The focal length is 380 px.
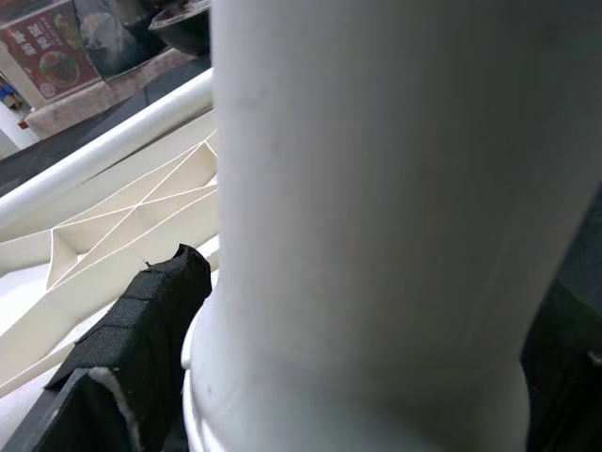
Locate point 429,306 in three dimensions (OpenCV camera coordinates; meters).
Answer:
(0.017, 0.012, 0.054)

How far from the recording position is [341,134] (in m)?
0.048

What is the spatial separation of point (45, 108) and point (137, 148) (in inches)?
32.22

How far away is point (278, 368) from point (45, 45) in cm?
116.0

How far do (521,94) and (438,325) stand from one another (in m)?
0.032

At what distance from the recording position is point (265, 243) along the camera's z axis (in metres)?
0.059

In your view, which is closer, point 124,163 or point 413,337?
point 413,337

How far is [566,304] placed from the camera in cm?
7.0

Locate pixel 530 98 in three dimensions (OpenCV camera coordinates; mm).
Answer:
(26, -15, 44)

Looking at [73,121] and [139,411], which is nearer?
[139,411]

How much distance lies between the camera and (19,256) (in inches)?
13.83

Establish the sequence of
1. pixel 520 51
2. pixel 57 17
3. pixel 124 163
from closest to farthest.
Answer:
pixel 520 51, pixel 124 163, pixel 57 17

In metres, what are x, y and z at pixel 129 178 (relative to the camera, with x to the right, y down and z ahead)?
(-0.175, -0.046, 0.379)

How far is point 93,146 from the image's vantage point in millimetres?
376

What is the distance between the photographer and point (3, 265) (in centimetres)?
36.0

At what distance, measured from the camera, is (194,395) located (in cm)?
6.8

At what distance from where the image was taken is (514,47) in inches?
1.67

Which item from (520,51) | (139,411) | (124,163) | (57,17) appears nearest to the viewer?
(520,51)

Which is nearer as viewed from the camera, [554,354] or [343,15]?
[343,15]

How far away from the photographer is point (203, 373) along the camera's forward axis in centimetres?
6.7

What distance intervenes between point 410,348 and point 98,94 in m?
1.140

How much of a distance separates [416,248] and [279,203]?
20 mm
